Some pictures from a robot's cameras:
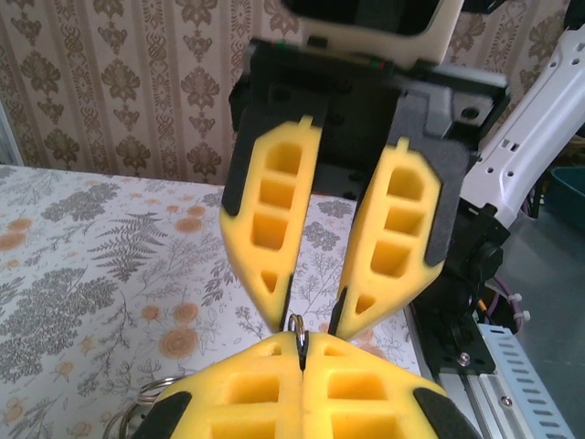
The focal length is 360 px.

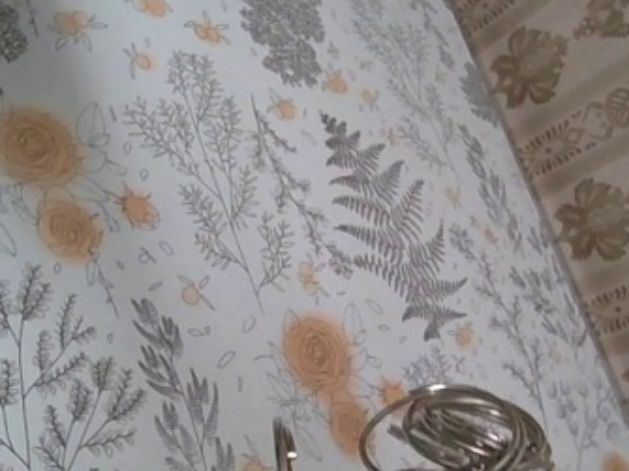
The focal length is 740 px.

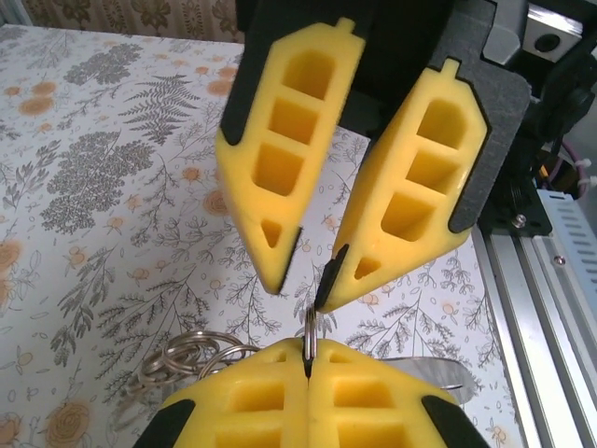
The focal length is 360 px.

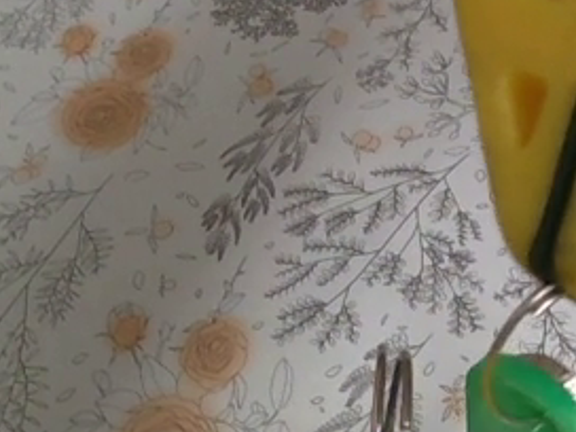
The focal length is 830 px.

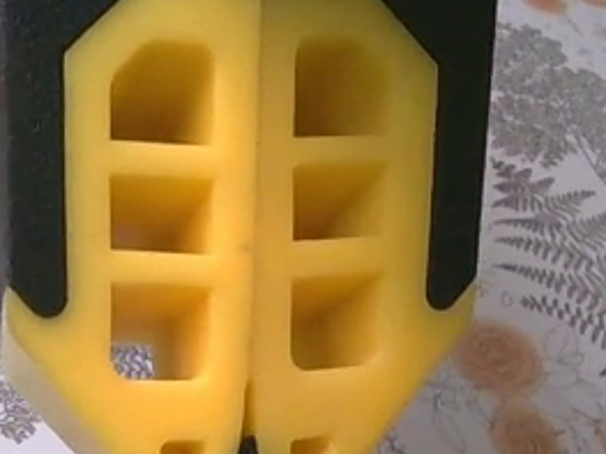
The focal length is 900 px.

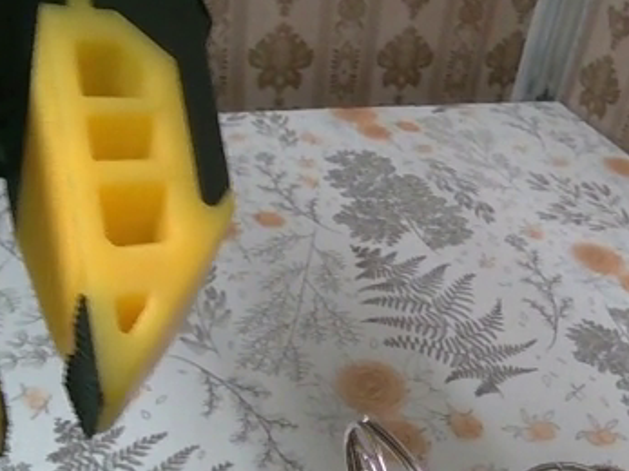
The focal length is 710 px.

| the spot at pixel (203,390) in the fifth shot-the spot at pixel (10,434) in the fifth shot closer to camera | The spot at pixel (203,390) in the fifth shot. |
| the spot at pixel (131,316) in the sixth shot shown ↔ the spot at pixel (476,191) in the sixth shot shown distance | 20.4 inches. |
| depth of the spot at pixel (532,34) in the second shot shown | 24.8 inches. |
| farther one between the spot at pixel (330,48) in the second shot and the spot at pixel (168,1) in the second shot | The spot at pixel (330,48) in the second shot. |
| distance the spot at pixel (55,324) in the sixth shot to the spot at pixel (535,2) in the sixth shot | 31.4 inches. |
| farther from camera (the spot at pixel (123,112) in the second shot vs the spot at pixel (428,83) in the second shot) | The spot at pixel (428,83) in the second shot. |
